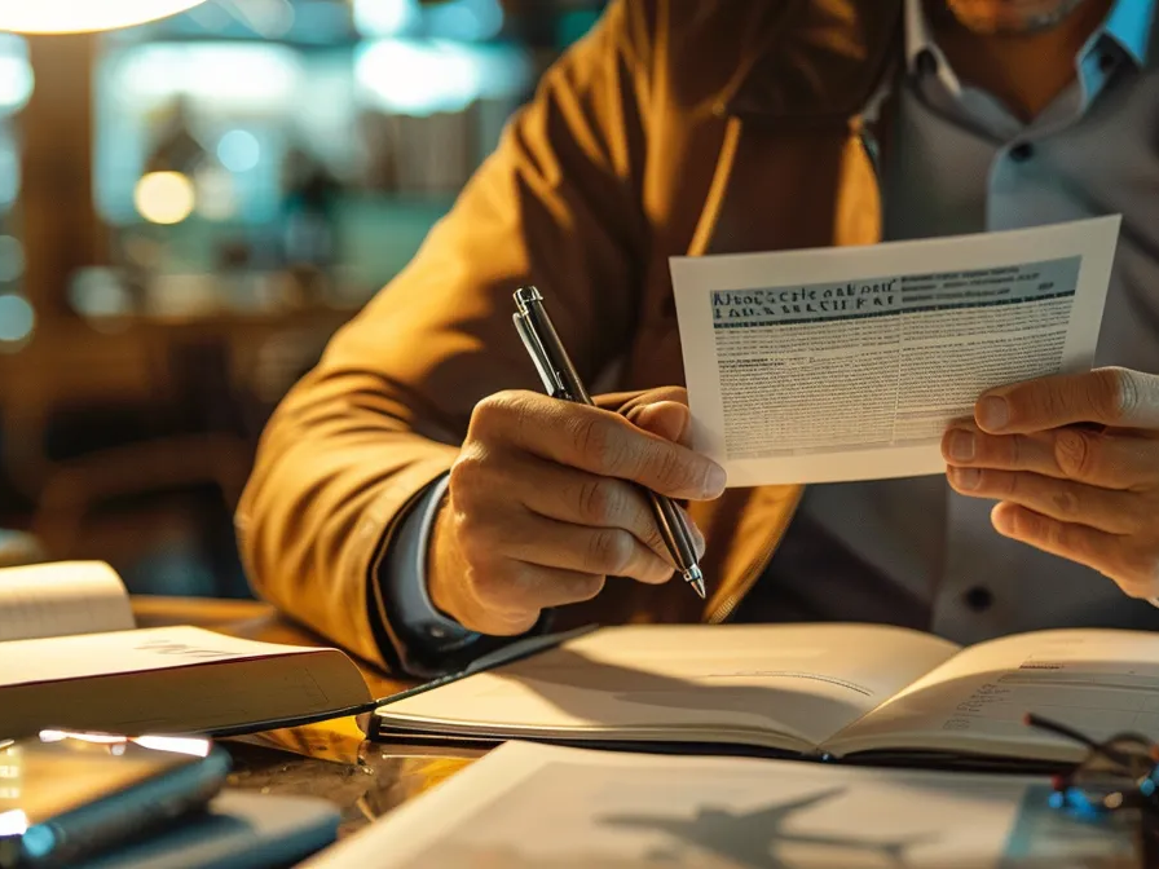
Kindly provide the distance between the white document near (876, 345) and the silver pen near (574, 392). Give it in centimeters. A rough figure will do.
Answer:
~12 centimeters
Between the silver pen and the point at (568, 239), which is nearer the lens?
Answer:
the silver pen
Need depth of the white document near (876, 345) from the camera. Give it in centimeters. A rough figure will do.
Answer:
~87 centimeters
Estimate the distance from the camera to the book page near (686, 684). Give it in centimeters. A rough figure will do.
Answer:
~88 centimeters
